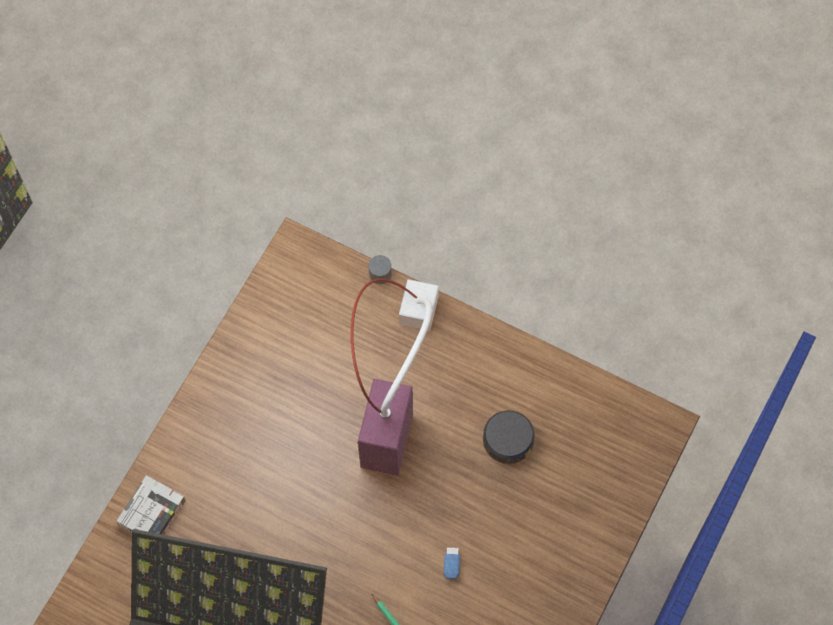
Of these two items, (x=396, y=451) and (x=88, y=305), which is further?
(x=88, y=305)

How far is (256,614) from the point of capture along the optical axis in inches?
108.06

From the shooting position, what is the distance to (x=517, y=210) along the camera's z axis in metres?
3.993

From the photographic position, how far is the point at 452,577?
111.15 inches

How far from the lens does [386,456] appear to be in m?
2.820

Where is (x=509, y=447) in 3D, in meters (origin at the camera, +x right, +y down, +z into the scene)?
(0.154, 0.223, 2.886)

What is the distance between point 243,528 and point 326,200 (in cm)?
129.1

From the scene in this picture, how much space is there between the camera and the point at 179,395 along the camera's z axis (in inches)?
116.64

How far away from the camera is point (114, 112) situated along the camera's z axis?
4100 millimetres

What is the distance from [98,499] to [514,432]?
47.27 inches

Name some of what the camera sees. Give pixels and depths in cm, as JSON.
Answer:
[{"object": "plug", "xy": [451, 563], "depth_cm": 283.0}, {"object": "cylinder", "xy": [380, 268], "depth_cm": 301.4}]

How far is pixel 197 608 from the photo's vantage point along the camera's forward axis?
9.055 ft

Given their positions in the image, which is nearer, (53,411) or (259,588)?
(259,588)

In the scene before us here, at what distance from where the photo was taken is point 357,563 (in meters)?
2.846

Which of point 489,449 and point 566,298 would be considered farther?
point 566,298

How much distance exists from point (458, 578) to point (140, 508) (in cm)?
53.2

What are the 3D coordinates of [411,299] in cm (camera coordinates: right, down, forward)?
(-0.8, -2.1, 297.8)

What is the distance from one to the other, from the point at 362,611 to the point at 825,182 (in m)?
1.763
